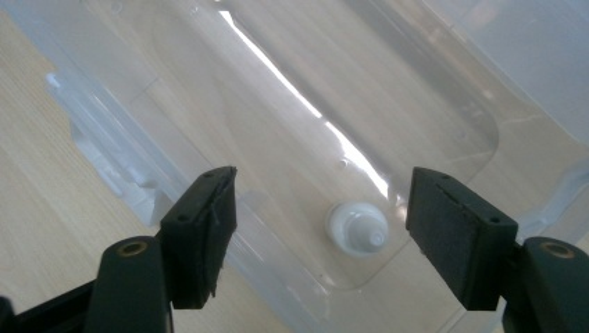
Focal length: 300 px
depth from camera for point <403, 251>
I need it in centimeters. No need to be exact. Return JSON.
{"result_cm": 21}

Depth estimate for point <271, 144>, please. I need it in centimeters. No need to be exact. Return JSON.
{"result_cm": 22}

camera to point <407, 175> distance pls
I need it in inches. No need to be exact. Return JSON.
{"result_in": 9}

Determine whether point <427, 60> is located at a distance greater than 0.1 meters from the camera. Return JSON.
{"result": true}

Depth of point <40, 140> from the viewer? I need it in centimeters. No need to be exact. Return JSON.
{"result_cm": 22}

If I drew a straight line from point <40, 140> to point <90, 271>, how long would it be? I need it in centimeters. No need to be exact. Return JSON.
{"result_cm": 10}

